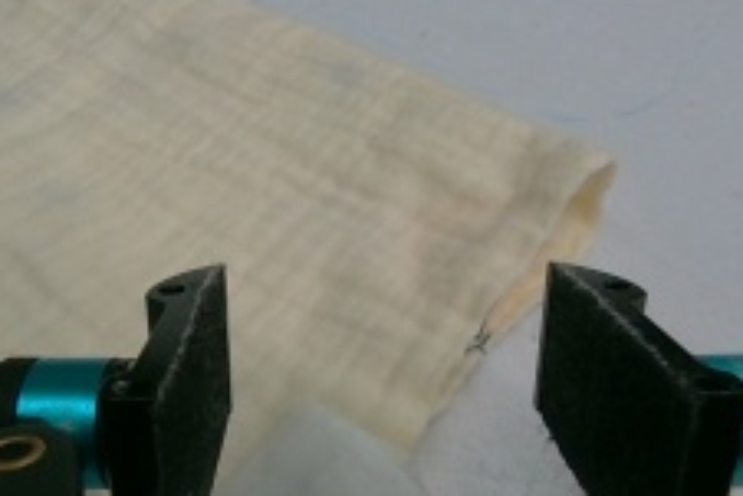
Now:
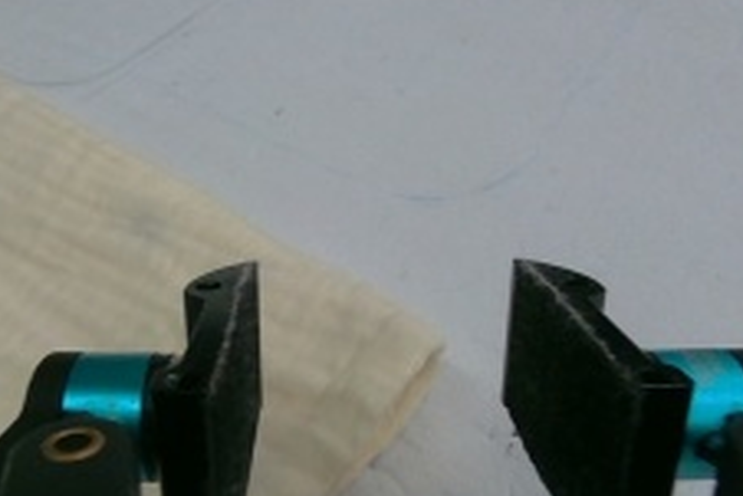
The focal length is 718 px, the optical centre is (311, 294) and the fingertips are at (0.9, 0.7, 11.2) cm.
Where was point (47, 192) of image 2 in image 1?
[252, 44]
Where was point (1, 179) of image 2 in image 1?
[209, 31]
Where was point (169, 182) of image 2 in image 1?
[360, 50]
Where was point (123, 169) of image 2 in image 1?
[319, 37]
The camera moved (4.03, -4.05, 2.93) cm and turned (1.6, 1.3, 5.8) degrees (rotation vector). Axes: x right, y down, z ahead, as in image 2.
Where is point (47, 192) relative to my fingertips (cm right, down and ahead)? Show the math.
In image 1: (252, 44)
Lens distortion: small
With the camera's turn undone = (252, 44) rotated by (-1.6, -1.3, -5.8) degrees = (212, 74)
Disparity in x = 212 - 47 = 165 px
Pixels from centre = 212 - 311 = -99 px
Depth = (focal length * move right - pixels from centre * move ahead) / disparity = (718 * 4.03 - (-99) * 2.93) / 165 = (2893.54 - (-290.07)) / 165 = 3183.61 / 165 = 19.3 cm
Right of the camera = (x - centre x) * depth / focal length = (47 - 311) * 19.3 / 718 = -7.1 cm
Down from the camera = (y - centre y) * depth / focal length = (192 - 294) * 19.3 / 718 = -2.7 cm
Offset = (right, down, depth) - fingertips = (-7.1, -2.7, 19.3) - (0.9, 0.7, 11.2) = (-8.0, -3.4, 8.1) cm
Would the fingertips close on that exact spot? no
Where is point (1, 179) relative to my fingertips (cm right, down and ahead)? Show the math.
In image 1: (209, 31)
Lens distortion: small
With the camera's turn undone = (209, 31) rotated by (-1.6, -1.3, -5.8) degrees = (168, 65)
Disparity in x = 168 - 1 = 167 px
Pixels from centre = 168 - 311 = -143 px
Depth = (focal length * move right - pixels from centre * move ahead) / disparity = (718 * 4.03 - (-143) * 2.93) / 167 = (2893.54 - (-418.99)) / 167 = 3312.53 / 167 = 19.8 cm
Right of the camera = (x - centre x) * depth / focal length = (1 - 311) * 19.8 / 718 = -8.5 cm
Down from the camera = (y - centre y) * depth / focal length = (179 - 294) * 19.8 / 718 = -3.2 cm
Offset = (right, down, depth) - fingertips = (-8.5, -3.2, 19.8) - (0.9, 0.7, 11.2) = (-9.4, -3.9, 8.6) cm
Would the fingertips close on that exact spot? no
